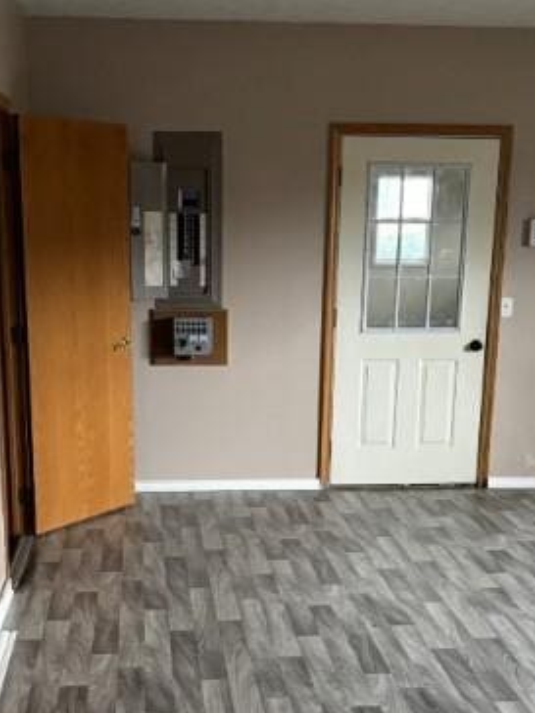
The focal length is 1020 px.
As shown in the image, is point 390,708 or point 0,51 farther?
point 0,51

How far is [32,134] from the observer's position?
5.00 meters

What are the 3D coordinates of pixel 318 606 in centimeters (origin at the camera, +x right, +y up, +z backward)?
(22, -108, -430)

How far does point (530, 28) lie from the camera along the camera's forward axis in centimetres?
600

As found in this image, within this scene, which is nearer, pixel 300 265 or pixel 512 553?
pixel 512 553

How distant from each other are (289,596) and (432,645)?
2.45ft

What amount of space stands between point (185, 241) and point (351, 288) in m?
1.01

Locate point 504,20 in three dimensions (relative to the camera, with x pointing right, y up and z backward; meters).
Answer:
(1.28, 1.79, -5.79)

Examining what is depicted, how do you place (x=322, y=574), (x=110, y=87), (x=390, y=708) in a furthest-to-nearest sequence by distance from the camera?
(x=110, y=87)
(x=322, y=574)
(x=390, y=708)

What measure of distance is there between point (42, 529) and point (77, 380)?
79cm

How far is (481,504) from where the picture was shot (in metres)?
5.96

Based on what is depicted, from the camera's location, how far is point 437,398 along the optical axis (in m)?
6.19

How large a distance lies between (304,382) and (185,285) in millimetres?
909

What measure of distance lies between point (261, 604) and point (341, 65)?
124 inches

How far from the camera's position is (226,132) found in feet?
19.3

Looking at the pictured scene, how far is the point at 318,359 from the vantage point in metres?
6.09

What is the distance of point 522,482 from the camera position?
6.31m

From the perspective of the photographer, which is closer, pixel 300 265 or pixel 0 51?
pixel 0 51

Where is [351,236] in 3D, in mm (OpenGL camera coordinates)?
(485, 680, -6021)

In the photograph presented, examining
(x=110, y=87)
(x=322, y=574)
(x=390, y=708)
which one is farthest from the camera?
(x=110, y=87)

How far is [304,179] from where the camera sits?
5.97 m

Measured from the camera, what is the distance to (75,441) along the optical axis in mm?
5286

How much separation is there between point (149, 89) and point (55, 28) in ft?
1.91
